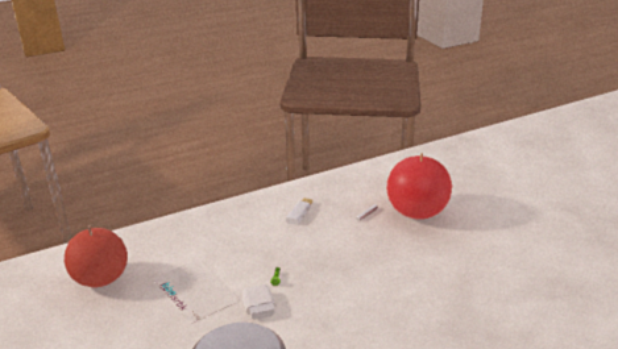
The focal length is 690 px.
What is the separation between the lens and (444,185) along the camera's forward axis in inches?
30.52

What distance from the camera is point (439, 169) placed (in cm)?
78.0

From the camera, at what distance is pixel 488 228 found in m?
0.791

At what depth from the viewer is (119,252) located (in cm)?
70.1

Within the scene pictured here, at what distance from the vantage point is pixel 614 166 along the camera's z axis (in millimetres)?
906

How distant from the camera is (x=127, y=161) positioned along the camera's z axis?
2.780m

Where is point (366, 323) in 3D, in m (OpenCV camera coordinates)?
(0.057, 0.144, 0.661)

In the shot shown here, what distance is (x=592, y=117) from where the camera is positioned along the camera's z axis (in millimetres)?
1033

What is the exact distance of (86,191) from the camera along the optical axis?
8.494ft

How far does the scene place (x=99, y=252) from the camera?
68.7 cm
